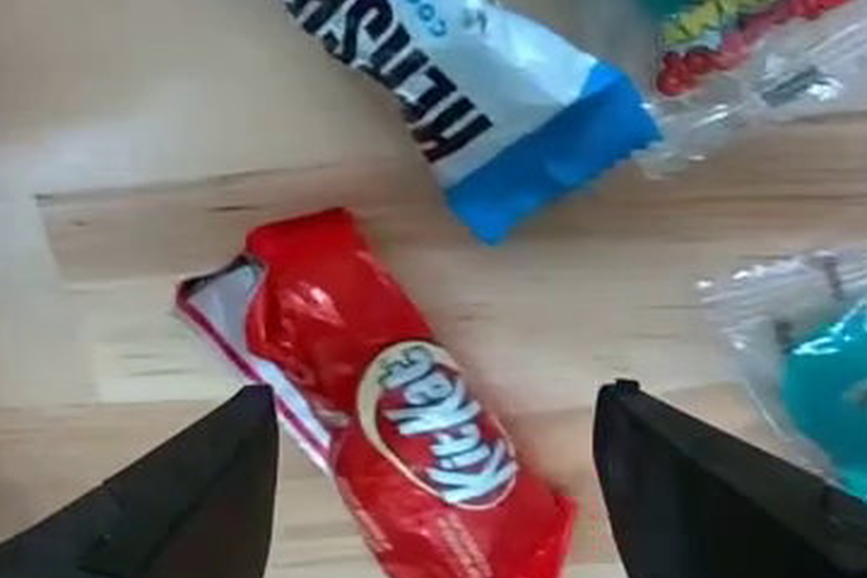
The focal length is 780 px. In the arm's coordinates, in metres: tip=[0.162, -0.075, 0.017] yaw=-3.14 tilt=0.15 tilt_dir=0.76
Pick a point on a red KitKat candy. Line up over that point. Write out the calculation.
Red KitKat candy: pixel (398, 441)
Where the gripper would land: (442, 355)
Error right in the image ~ -0.006 m
Error up in the image ~ -0.013 m
Image right, in the arm's axes = (cos(yaw), sin(yaw)) = (cos(-3.14), sin(-3.14)) = (-1.000, -0.002)
Image up, in the arm's axes = (-sin(yaw), cos(yaw)) = (0.002, -1.000)
Move = error right * image right + error up * image up = -0.006 * (-1.000, -0.002) + (-0.013) * (0.002, -1.000) = (0.006, 0.013) m
Goal = tip + move = (0.162, -0.075) + (0.006, 0.013) = (0.168, -0.062) m
Distance to move = sqrt(0.006**2 + 0.013**2) = 0.014 m
Already lined up (within 0.02 m)? 0.014 < 0.02, so yes
